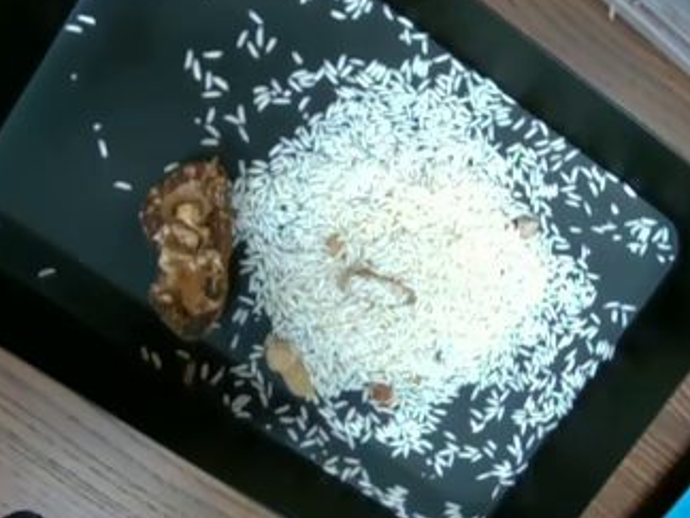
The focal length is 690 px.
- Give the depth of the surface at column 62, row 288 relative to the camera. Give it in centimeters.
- 27.4 centimeters
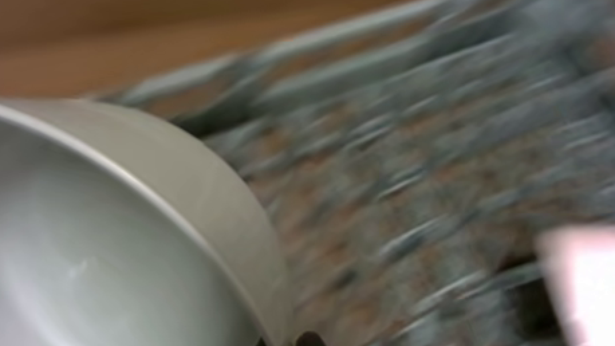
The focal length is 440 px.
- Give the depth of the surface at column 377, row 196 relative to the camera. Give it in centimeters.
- 37.7 centimeters
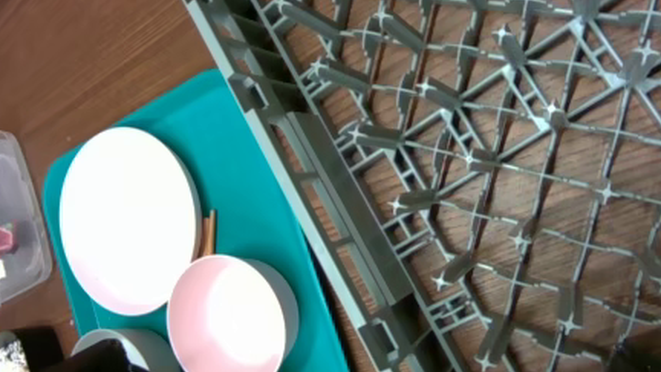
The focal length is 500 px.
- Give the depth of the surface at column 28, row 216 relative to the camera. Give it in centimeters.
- 58.9 centimeters
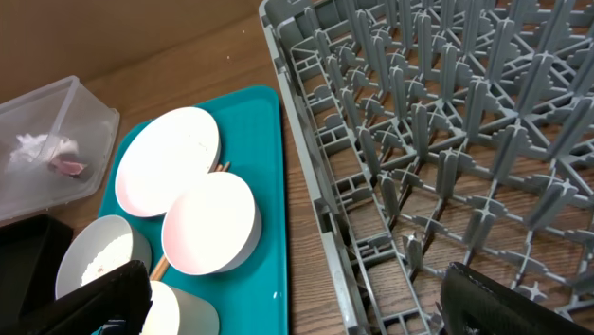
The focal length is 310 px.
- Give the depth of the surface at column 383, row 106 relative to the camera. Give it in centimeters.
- 38.7 centimeters
